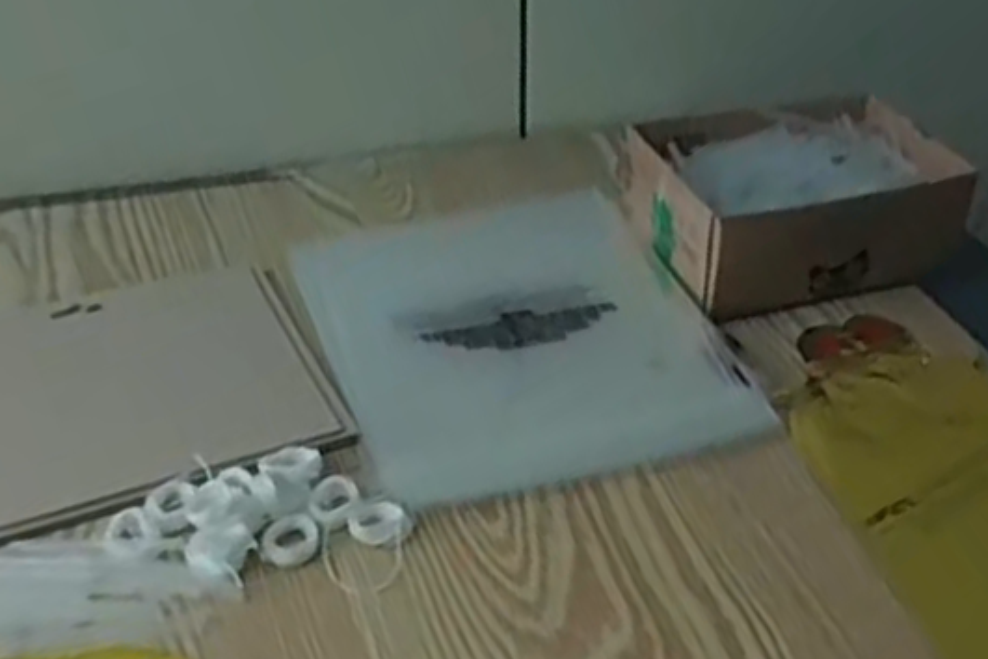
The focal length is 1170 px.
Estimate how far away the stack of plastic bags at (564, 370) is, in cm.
67.2
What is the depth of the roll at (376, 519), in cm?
55.0
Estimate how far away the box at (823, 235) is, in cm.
74.1
